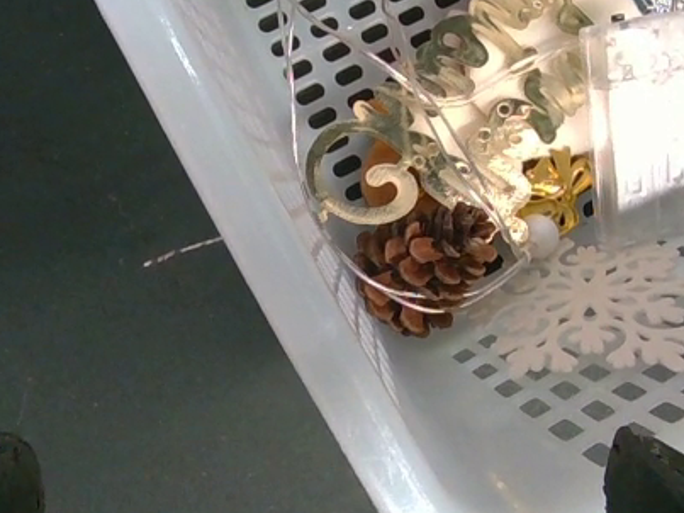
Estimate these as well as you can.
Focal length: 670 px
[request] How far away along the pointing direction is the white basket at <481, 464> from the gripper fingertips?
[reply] 5 centimetres
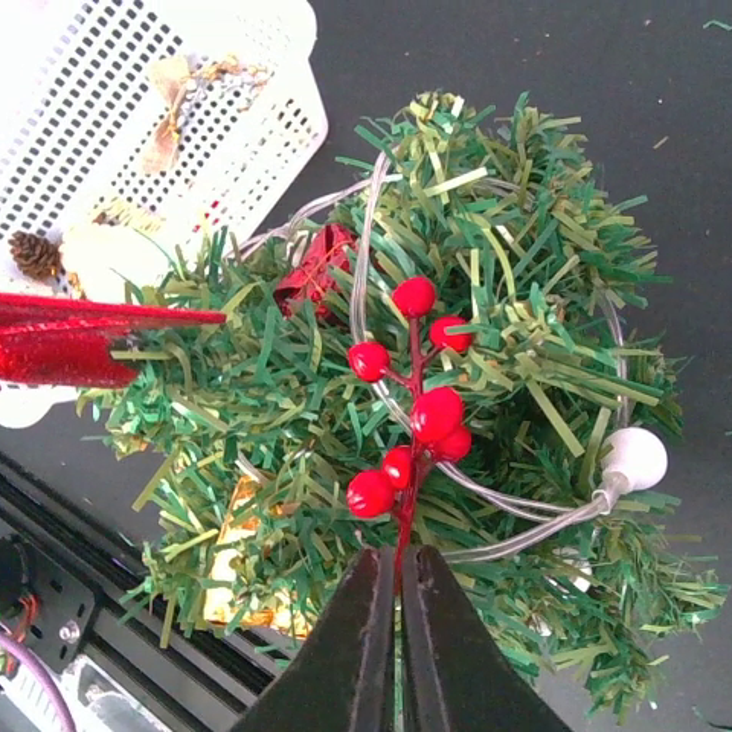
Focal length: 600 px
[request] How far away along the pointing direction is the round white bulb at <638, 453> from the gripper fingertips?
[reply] 5 centimetres
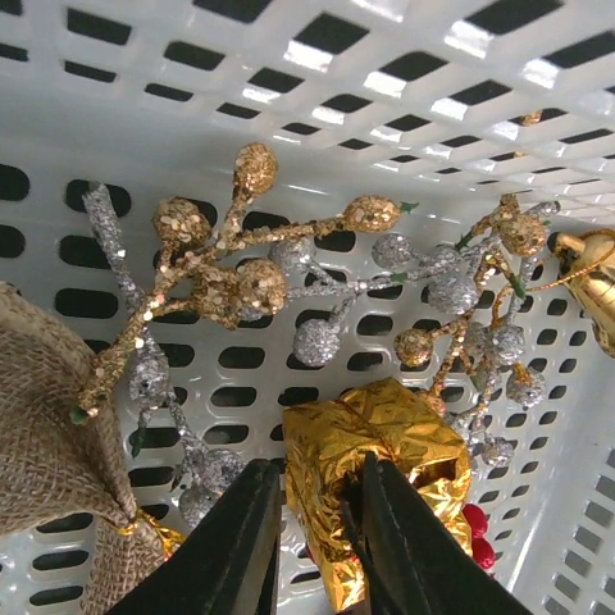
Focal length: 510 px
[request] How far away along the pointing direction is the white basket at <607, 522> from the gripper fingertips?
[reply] 5 centimetres
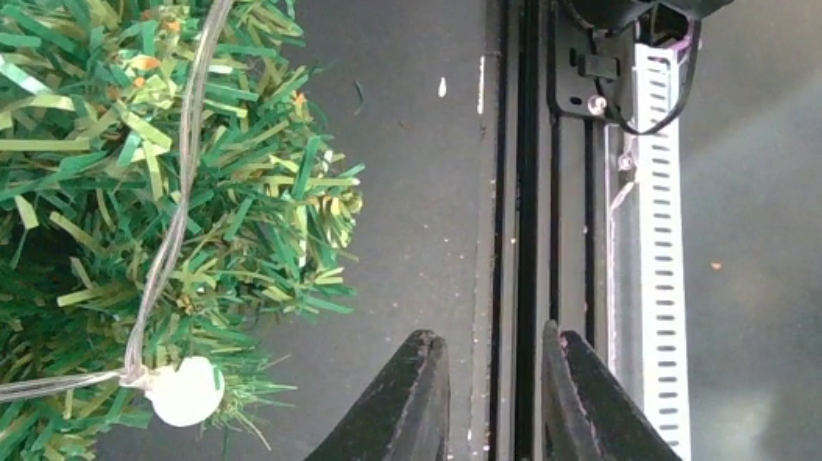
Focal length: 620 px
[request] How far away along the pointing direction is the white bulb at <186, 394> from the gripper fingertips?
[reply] 3 centimetres
